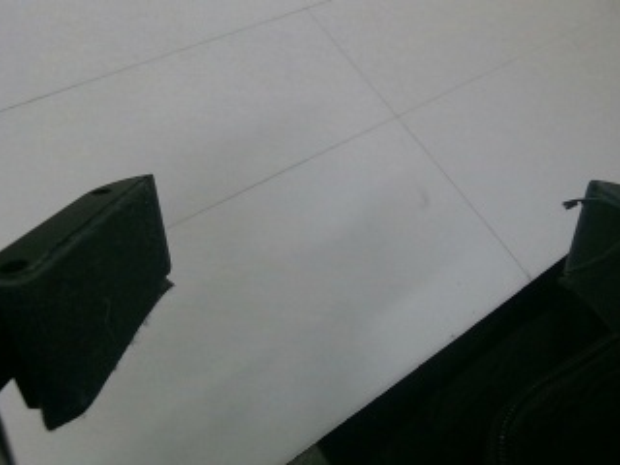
<question>How far is it from the surface at (237, 266) over to the surface at (417, 262)? A rough figure will do.</question>
<answer>3 inches</answer>
<question>How far is it from the surface at (361, 39) over to the surface at (74, 128)? A rough figure will do.</question>
<answer>6 inches</answer>
<question>How far is it from the surface at (452, 332) over to the surface at (175, 88)? A rough figure will do.</question>
<answer>7 inches</answer>
<question>The surface at (522, 109) — depth? A rough figure will do.</question>
<answer>9 inches</answer>
<question>Compare the surface at (237, 266) with the surface at (175, 88): which one is closer to the camera?</question>
<answer>the surface at (237, 266)</answer>
<question>What distance separates the surface at (417, 262) from the camera? A rough figure will do.</question>
<answer>7 inches</answer>
<question>Give me the range from the camera to the surface at (452, 332). A rough figure will do.</question>
<answer>7 inches</answer>
